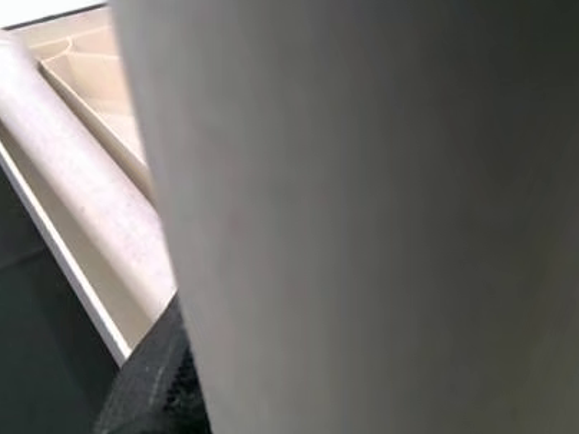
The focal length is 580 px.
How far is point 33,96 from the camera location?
0.967 feet

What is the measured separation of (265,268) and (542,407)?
30mm

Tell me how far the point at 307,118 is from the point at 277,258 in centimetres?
1.4

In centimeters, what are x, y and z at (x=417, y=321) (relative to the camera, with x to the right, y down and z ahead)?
(1.1, 0.9, 5.1)

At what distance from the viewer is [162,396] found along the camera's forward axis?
0.067m

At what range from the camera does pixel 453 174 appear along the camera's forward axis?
0.145ft

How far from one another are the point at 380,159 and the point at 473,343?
20mm

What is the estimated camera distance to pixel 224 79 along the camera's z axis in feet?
0.151

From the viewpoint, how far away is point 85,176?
252 millimetres

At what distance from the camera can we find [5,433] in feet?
0.678

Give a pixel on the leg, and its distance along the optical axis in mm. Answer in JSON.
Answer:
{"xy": [444, 156], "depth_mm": 44}

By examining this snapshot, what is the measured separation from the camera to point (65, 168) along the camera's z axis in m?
0.258

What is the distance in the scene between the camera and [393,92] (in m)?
0.042

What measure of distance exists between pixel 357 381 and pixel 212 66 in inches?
1.26

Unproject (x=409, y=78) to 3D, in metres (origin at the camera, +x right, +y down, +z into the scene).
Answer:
(0.009, -0.010, 0.041)
